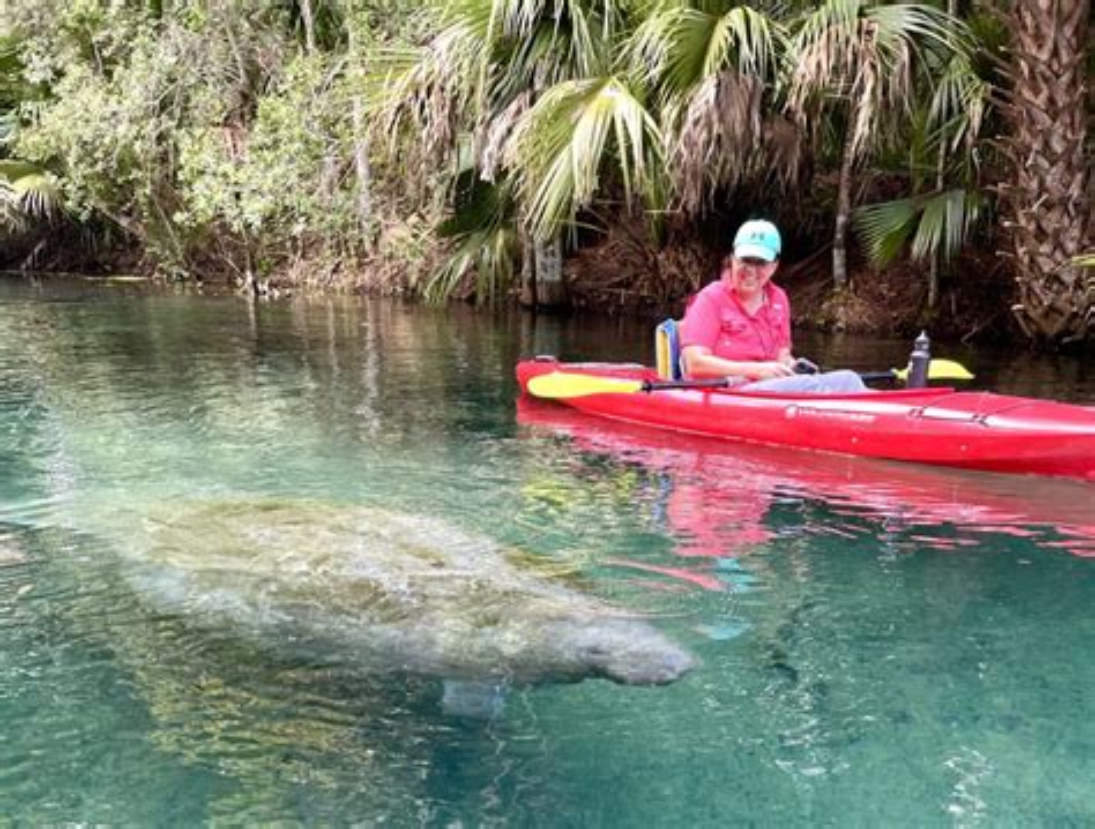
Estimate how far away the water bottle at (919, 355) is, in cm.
660.2
